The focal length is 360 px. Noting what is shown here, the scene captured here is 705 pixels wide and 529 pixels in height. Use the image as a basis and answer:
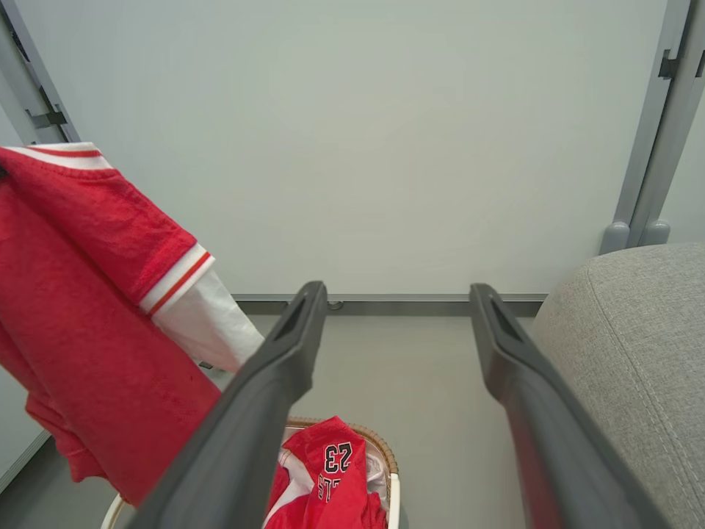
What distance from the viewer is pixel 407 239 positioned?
0.67 m

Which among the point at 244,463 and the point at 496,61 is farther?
the point at 496,61

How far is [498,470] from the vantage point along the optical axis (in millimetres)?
499

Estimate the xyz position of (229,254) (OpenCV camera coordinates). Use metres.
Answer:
(-0.255, -0.020, 0.776)

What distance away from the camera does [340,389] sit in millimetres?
670

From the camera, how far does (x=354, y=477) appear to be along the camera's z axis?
38.6 centimetres

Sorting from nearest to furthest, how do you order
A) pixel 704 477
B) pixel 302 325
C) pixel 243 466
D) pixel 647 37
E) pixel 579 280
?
pixel 243 466 < pixel 302 325 < pixel 704 477 < pixel 579 280 < pixel 647 37

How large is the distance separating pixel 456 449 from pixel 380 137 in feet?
1.66

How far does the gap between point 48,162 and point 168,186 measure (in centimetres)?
55.6

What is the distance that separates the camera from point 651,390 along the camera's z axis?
0.749ft

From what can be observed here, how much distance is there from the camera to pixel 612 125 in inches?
19.66

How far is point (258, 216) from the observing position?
0.71 meters

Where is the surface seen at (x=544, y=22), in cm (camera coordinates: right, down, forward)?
(25.7, -32.6, 45.0)

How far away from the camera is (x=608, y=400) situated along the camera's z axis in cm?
25.0

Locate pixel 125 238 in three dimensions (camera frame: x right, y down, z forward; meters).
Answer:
(-0.128, -0.015, 0.213)

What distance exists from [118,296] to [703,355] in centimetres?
38.7

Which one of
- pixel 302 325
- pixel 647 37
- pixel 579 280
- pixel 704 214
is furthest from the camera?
pixel 704 214

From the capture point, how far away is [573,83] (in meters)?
0.48

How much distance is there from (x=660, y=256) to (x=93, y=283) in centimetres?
46.0

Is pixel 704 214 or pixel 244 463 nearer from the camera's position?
pixel 244 463

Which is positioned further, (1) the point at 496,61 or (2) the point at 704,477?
(1) the point at 496,61

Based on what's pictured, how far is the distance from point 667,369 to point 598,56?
1.459 feet

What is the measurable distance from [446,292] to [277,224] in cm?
36.3
